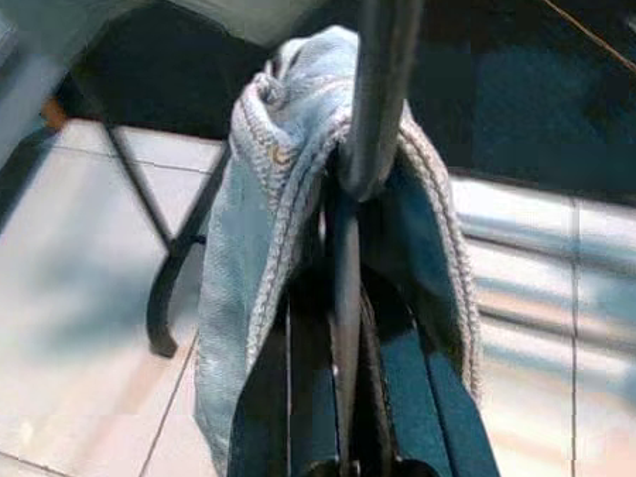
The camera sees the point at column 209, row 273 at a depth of 14.4 centimetres.
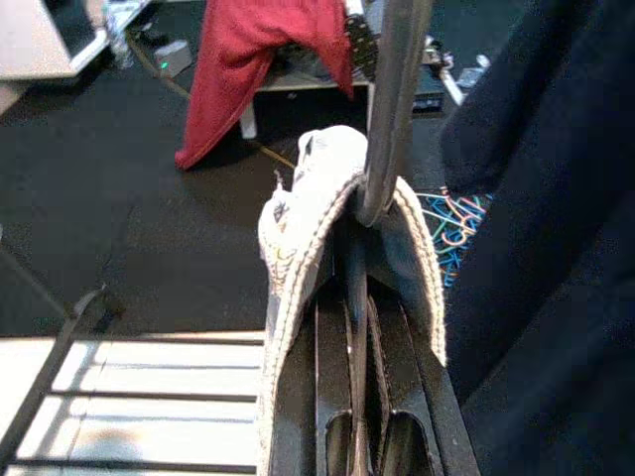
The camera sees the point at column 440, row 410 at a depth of 6.6 centimetres.
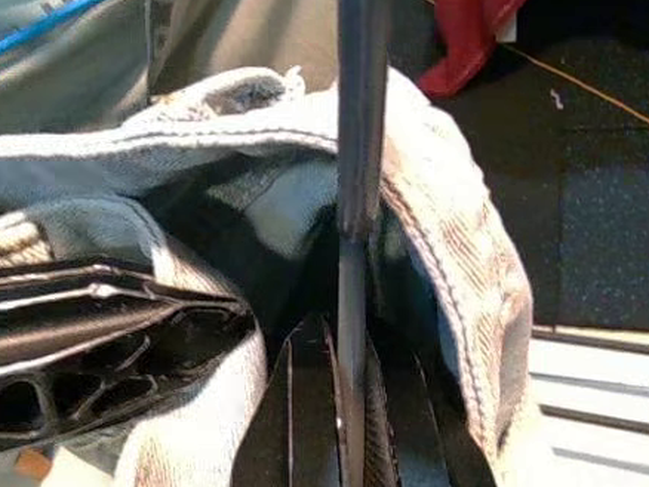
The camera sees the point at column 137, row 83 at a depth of 31.9 centimetres.
